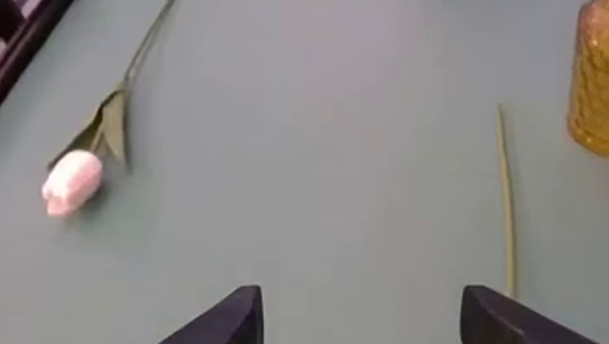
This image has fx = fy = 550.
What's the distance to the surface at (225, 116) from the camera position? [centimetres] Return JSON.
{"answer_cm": 40.9}

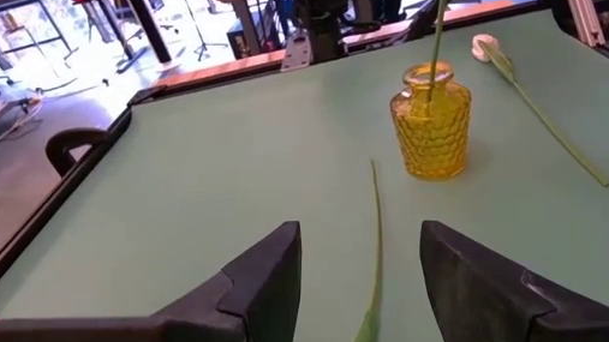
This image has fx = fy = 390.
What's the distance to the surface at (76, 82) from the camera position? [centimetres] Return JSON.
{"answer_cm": 381.8}

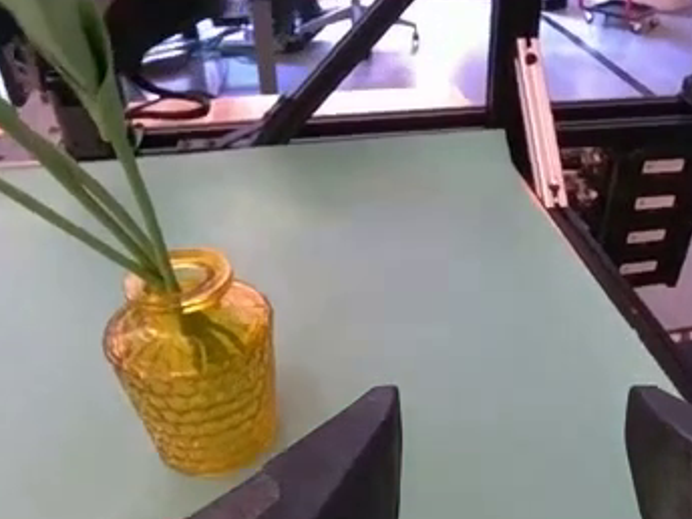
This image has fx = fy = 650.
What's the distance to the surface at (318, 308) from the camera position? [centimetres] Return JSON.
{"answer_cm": 42.5}

